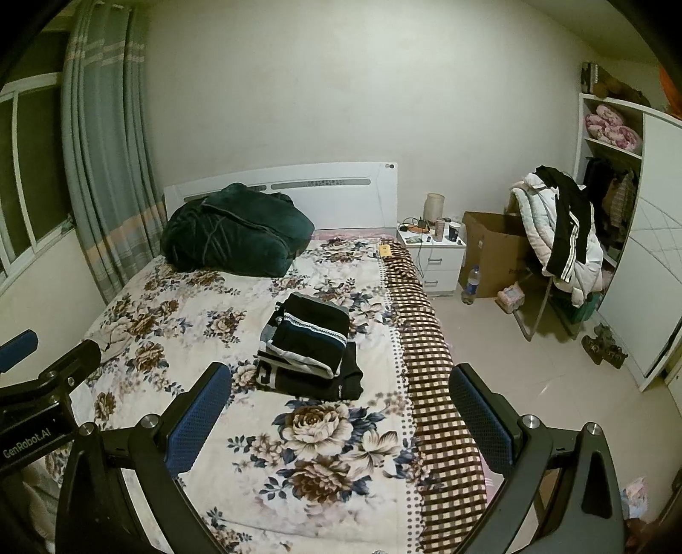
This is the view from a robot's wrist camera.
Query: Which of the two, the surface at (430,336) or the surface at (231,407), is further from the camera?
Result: the surface at (430,336)
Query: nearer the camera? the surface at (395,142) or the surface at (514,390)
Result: the surface at (514,390)
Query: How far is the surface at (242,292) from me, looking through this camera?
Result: about 1.34 m
